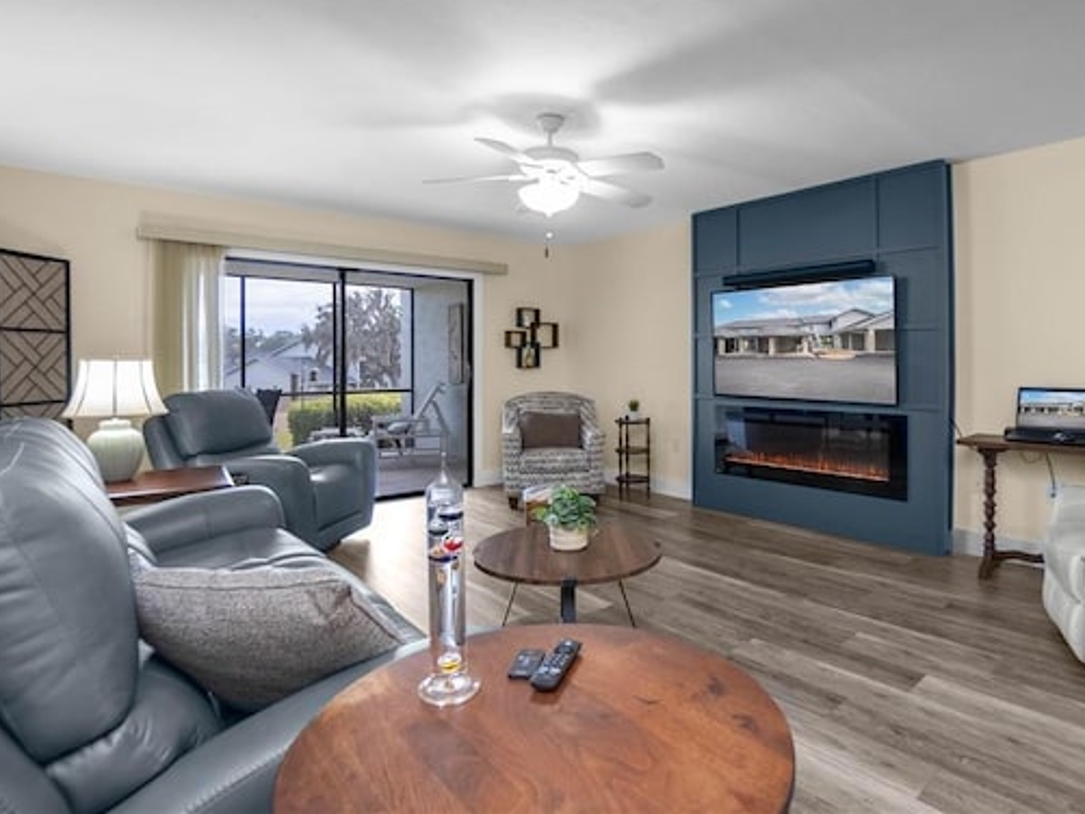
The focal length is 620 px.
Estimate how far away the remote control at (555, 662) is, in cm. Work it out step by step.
Opposite edges: (572, 639), (538, 692)
Real size across the line of sight ≈ 12.3 cm
Apparent size = √((572 - 538)² + (692 - 639)²) = 63 px
Distance = focal length × real size / apparent size = 620 × 12.3 / 63 = 121.0 cm
